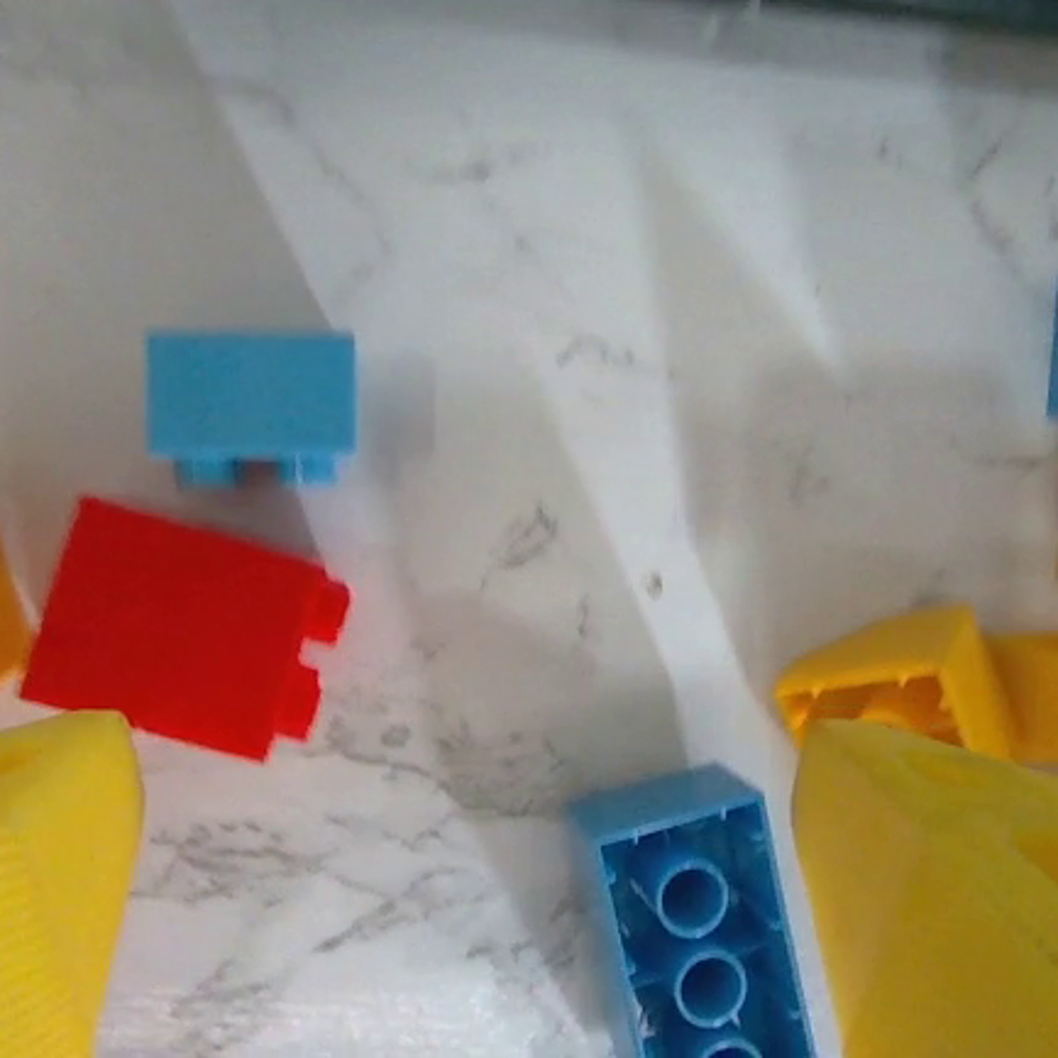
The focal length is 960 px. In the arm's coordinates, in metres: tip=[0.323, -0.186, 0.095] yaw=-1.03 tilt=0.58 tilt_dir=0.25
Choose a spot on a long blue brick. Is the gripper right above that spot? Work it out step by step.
Long blue brick: pixel (692, 912)
Spot straight below the gripper: (384, 646)
Offset right in the image ≈ 0.053 m
Offset up in the image ≈ -0.044 m
Image right, in the arm's axes = (cos(yaw), sin(yaw)) = (cos(-1.03), sin(-1.03)) = (0.515, -0.857)
Image up, in the arm's axes = (-sin(yaw), cos(yaw)) = (0.857, 0.515)
Move = offset right × image right + offset up × image up = 0.053 × (0.515, -0.857) + (-0.044) × (0.857, 0.515) = (-0.010, -0.068) m
Goal = tip + move = (0.323, -0.186) + (-0.010, -0.068) = (0.313, -0.254) m
Distance to move = √((-0.010)² + (-0.068)²) = 0.069 m
Lined up (within 0.02 m)? 0.069 ≥ 0.02, so no
